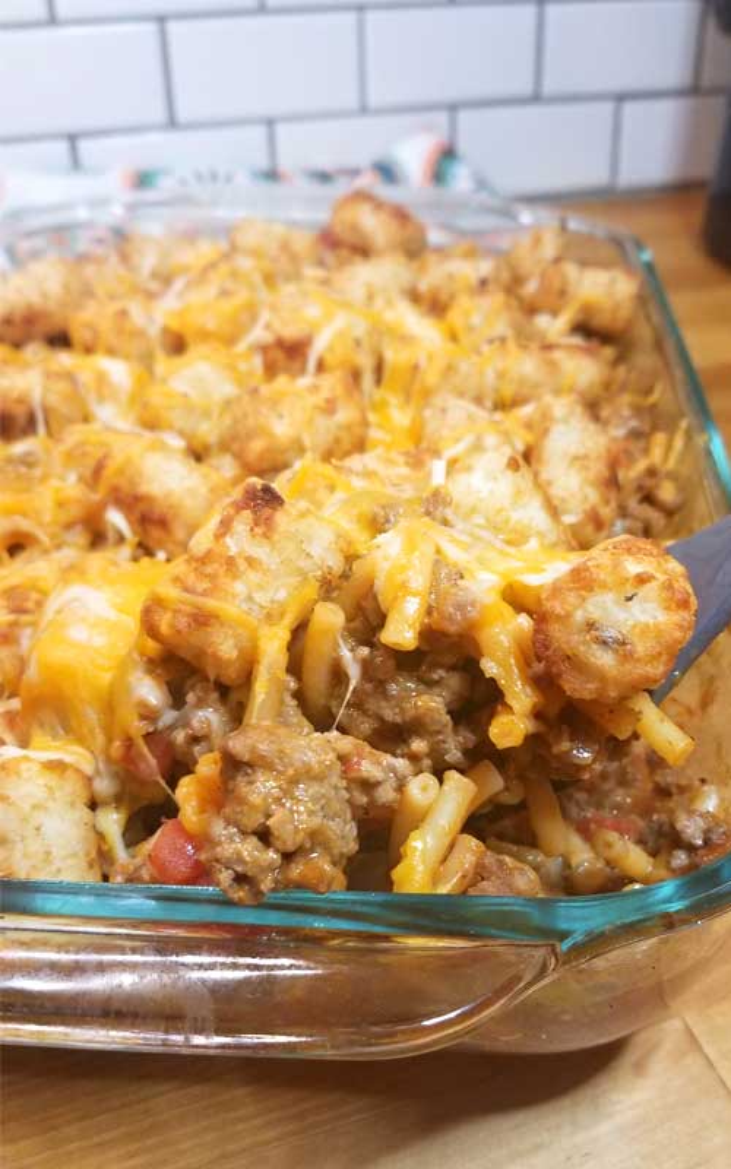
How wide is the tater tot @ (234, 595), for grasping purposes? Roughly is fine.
approx. 2 centimetres
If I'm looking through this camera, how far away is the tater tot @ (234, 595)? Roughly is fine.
approx. 26 centimetres
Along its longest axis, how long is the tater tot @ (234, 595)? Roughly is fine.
approx. 3 centimetres
